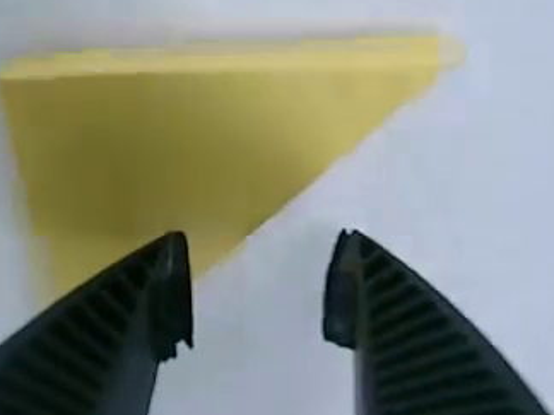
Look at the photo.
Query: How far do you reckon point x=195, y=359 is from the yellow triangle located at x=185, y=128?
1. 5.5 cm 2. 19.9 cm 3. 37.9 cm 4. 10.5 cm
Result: 1.
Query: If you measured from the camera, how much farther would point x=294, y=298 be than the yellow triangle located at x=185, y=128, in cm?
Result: 2.3 cm.
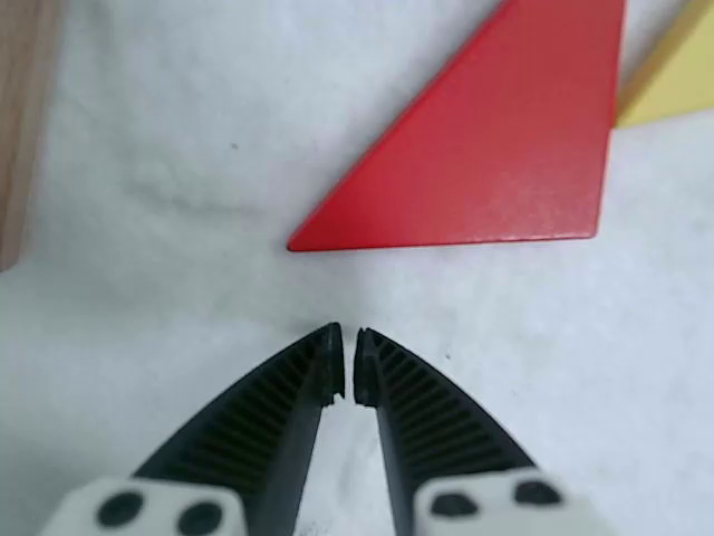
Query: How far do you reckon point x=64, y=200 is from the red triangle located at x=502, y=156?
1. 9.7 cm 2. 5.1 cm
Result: 1.
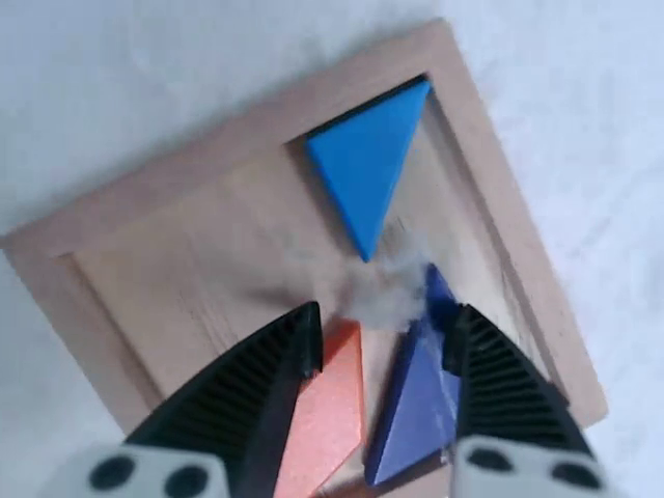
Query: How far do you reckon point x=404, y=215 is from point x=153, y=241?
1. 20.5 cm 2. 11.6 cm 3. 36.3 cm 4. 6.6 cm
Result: 4.
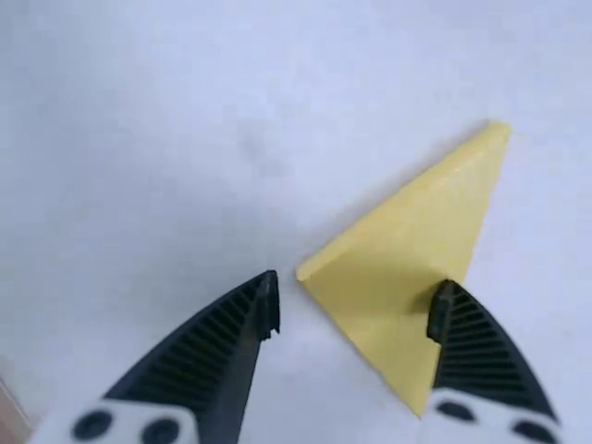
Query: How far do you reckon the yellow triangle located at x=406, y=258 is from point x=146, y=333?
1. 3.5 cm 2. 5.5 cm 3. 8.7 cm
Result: 3.
